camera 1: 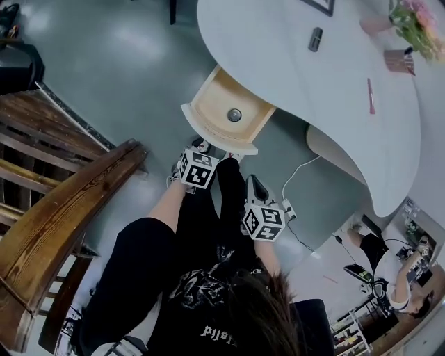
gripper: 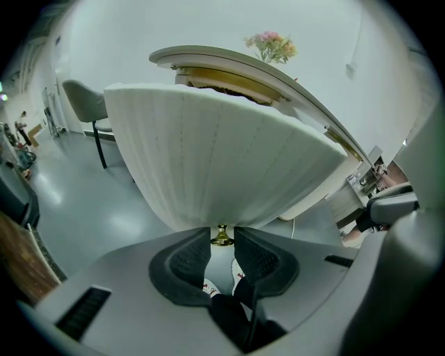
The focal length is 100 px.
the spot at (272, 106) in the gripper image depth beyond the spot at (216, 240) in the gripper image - 17.5 centimetres
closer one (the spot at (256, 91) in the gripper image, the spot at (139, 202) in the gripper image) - The spot at (256, 91) in the gripper image
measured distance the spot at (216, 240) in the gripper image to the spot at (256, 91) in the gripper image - 32.2 centimetres
